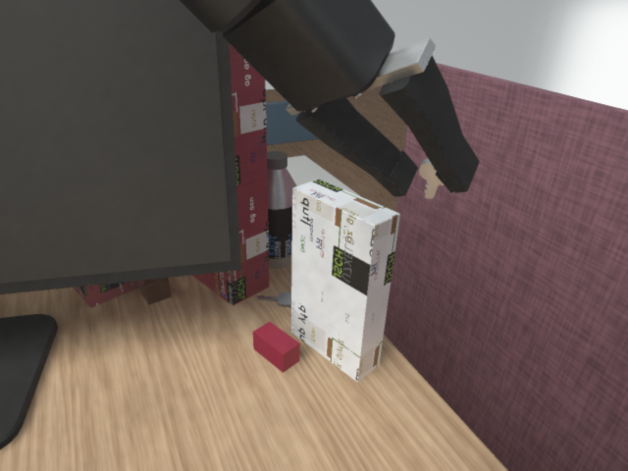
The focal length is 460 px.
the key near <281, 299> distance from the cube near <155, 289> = 143 mm
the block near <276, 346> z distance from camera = 438 mm
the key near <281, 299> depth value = 535 mm
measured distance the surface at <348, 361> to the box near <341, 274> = 93 mm
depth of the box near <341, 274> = 398 mm
